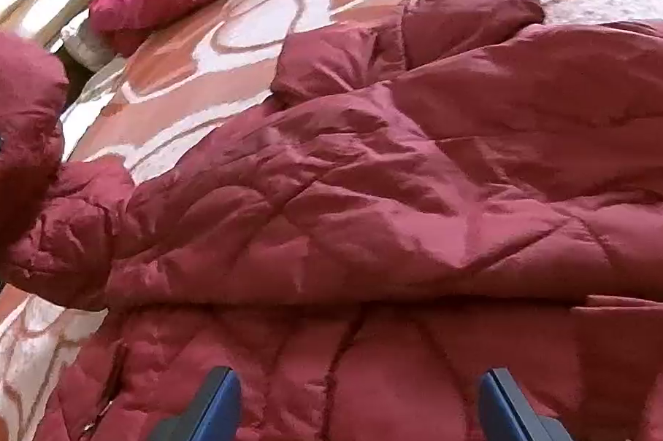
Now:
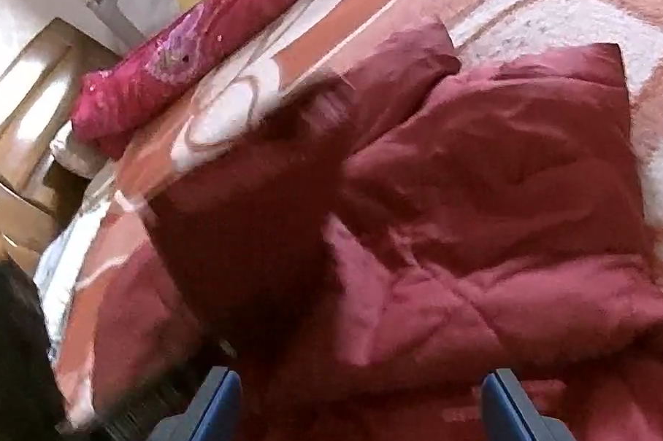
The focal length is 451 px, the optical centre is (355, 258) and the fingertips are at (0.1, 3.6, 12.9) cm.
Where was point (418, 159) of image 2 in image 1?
[517, 81]
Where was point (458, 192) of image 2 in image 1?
[558, 119]
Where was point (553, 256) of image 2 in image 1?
[650, 196]
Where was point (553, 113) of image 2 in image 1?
out of view
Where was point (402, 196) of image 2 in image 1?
[495, 112]
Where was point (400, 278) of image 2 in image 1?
[492, 191]
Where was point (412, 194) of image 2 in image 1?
[506, 112]
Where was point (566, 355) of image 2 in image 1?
out of view
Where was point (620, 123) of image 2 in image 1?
out of view
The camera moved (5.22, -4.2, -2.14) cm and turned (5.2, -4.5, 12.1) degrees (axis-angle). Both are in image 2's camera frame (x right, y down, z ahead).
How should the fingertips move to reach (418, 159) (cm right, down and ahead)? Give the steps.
Same point in image 1: (517, 81)
Lens distortion: too large to triangulate
Estimated depth ≈ 24.6 cm
Right of the camera = (x - centre x) × depth / focal length = (418 - 355) × 24.6 / 451 = 3.4 cm
Down from the camera = (y - centre y) × depth / focal length = (159 - 258) × 24.6 / 451 = -5.4 cm
Offset = (right, down, depth) - fingertips = (3.4, -5.4, 24.6) - (0.1, 3.6, 12.9) = (3.3, -9.0, 11.7) cm
Between the fingers? no
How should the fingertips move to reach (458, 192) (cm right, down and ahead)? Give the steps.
Same point in image 1: (558, 119)
Lens distortion: too large to triangulate
Estimated depth ≈ 22.8 cm
Right of the camera ≈ 5.4 cm
Down from the camera ≈ -3.4 cm
Offset = (right, down, depth) - fingertips = (5.4, -3.4, 22.8) - (0.1, 3.6, 12.9) = (5.3, -7.0, 9.9) cm
Between the fingers? no
